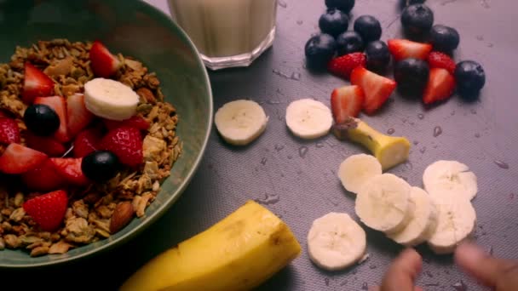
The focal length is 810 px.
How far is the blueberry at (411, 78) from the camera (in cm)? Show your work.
Edge pixels: (411, 58), (411, 98)
Physical span ≈ 2.6 cm
Span in pixels = 98 − 58 = 40 px
Distance from the camera = focal length × physical span / span in pixels = 810 × 2.6 / 40 = 52.6 cm
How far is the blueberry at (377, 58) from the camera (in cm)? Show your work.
Edge pixels: (379, 39), (379, 73)
Physical span ≈ 2.2 cm
Span in pixels = 73 − 39 = 34 px
Distance from the camera = focal length × physical span / span in pixels = 810 × 2.2 / 34 = 52.4 cm
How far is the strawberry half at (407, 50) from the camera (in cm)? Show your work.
Edge pixels: (388, 48), (432, 48)
Physical span ≈ 2.9 cm
Span in pixels = 432 − 388 = 44 px
Distance from the camera = focal length × physical span / span in pixels = 810 × 2.9 / 44 = 53.4 cm
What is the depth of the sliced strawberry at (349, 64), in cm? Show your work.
Edge pixels: (328, 69), (366, 58)
Physical span ≈ 2.6 cm
Span in pixels = √((366 − 328)² + (69 − 58)²) = 40 px
Distance from the camera = focal length × physical span / span in pixels = 810 × 2.6 / 40 = 52.6 cm
